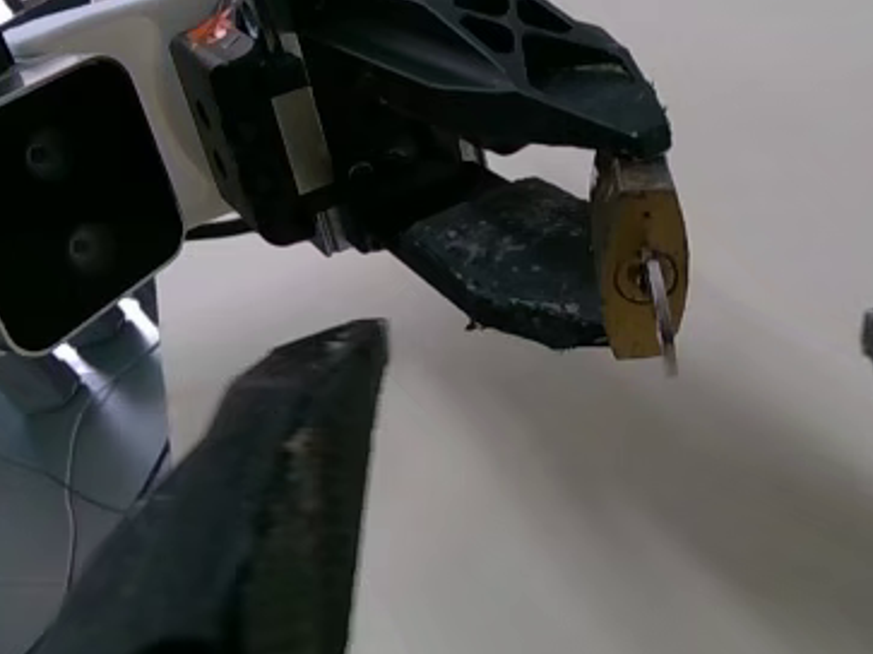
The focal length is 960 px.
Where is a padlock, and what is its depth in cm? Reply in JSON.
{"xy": [633, 256], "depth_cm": 11.9}
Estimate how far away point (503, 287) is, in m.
0.147
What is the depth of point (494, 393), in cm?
30.7
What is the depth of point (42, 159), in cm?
15.4
